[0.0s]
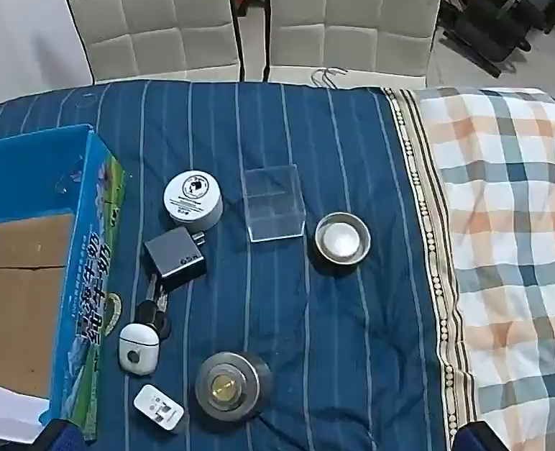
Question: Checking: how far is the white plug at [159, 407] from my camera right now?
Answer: 39.7 centimeters

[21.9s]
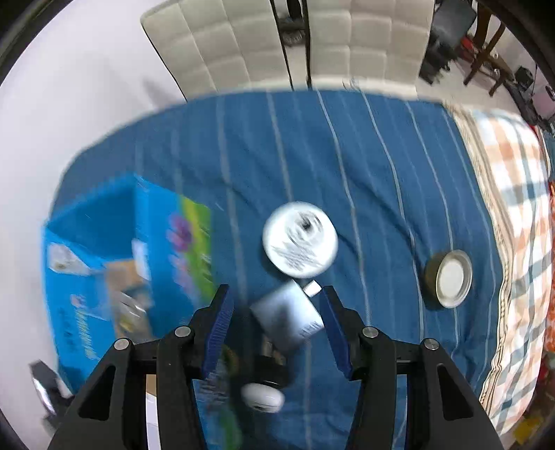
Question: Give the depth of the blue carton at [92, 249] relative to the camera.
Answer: 22.0 centimeters

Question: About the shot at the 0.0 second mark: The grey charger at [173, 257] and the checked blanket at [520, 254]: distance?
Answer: 42.9 centimeters

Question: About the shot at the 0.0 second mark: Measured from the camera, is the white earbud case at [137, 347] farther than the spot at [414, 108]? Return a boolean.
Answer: false

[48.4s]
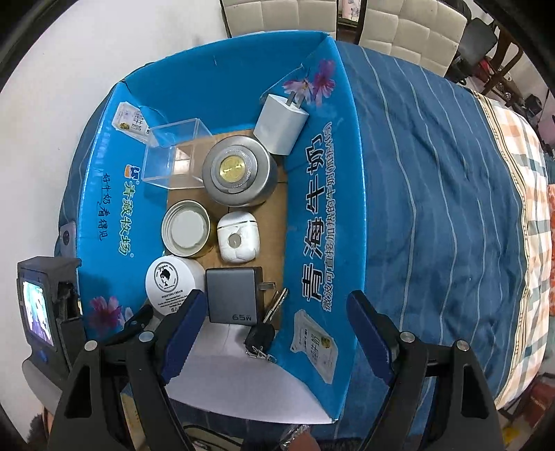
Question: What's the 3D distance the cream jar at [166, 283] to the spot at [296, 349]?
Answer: 15.1 centimeters

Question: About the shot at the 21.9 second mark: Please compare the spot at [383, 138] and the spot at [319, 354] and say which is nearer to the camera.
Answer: the spot at [319, 354]

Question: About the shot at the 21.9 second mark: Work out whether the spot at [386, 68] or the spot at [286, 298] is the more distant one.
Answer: the spot at [386, 68]

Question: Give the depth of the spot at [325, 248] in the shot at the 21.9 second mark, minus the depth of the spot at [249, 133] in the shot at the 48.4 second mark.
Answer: -4.2 centimeters

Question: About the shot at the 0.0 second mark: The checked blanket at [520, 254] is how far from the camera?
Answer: 50.7 centimeters

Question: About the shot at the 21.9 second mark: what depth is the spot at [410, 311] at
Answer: 19.8 centimeters

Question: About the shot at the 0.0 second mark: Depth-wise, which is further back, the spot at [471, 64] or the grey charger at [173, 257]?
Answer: the spot at [471, 64]

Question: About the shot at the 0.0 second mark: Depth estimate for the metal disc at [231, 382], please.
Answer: 41.3 centimeters

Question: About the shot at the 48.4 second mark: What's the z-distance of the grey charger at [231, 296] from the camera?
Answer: 20.1 centimeters

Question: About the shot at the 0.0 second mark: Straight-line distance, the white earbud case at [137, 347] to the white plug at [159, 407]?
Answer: 7.4 centimeters

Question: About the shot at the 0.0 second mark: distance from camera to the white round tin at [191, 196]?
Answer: 52.3 centimeters

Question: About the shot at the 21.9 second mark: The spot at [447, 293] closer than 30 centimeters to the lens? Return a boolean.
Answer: true

